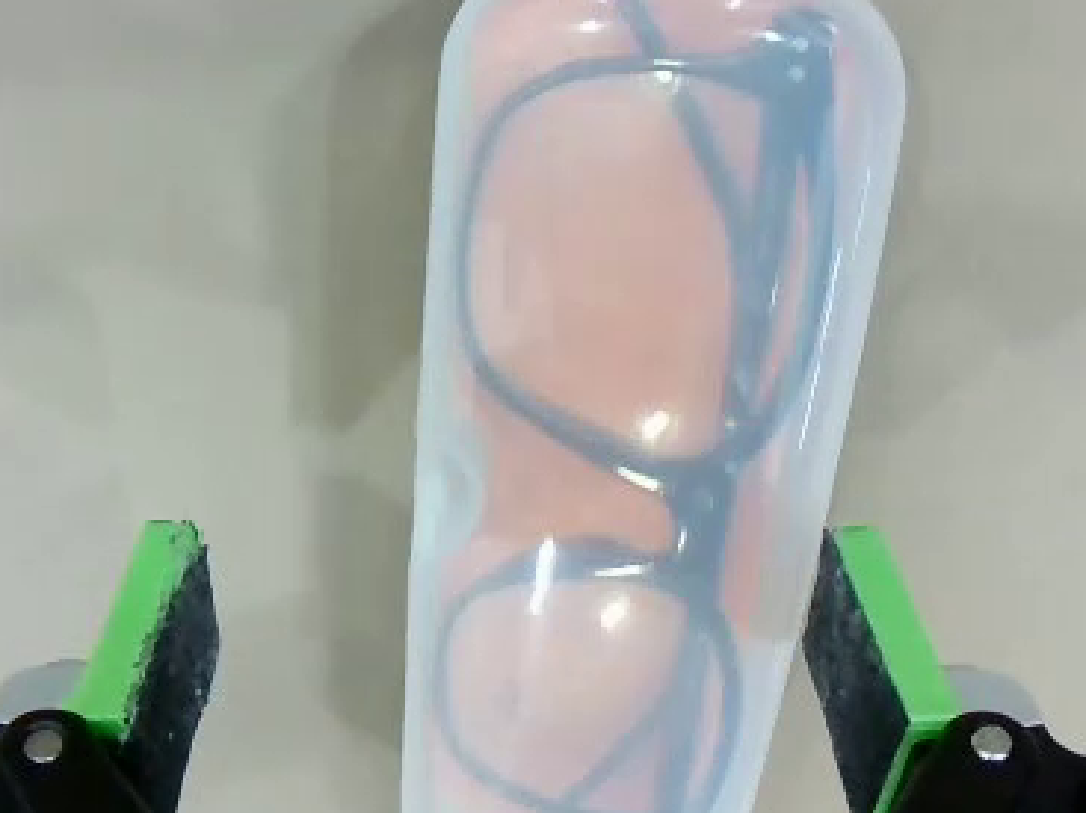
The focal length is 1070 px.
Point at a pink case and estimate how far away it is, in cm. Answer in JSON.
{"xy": [631, 294], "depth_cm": 15.7}
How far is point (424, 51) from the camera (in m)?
0.154
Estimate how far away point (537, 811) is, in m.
0.182
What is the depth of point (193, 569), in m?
0.126
